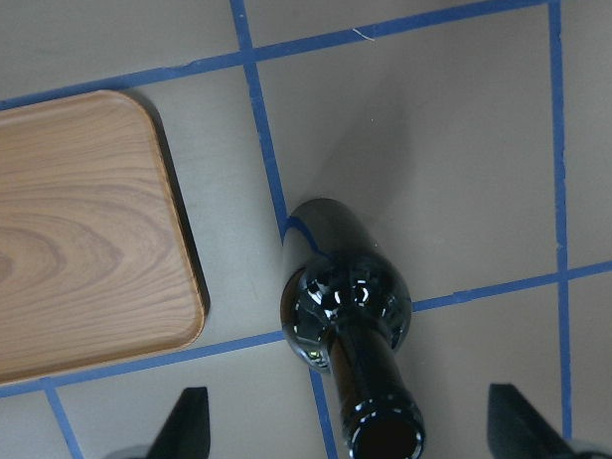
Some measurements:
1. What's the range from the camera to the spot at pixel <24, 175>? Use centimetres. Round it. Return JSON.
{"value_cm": 37}
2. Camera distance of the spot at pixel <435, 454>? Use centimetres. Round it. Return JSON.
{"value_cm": 47}
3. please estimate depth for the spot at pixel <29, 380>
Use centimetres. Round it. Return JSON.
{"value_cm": 42}
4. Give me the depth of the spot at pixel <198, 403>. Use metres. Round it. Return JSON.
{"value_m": 0.13}
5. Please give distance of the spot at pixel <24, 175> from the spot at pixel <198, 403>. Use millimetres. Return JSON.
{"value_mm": 318}
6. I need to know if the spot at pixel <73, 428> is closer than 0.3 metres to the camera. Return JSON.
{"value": false}
